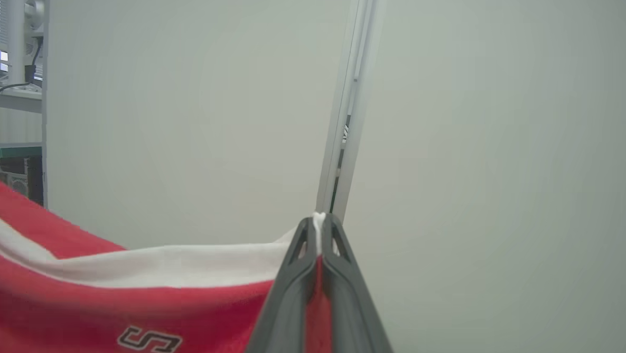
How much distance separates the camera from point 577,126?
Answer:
roughly 47.7 cm
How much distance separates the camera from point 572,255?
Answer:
roughly 47.5 cm
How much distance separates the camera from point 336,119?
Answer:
roughly 62.6 cm
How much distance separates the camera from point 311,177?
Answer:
roughly 64.4 cm
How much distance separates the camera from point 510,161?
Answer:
roughly 51.5 cm
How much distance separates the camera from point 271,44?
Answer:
roughly 66.1 cm
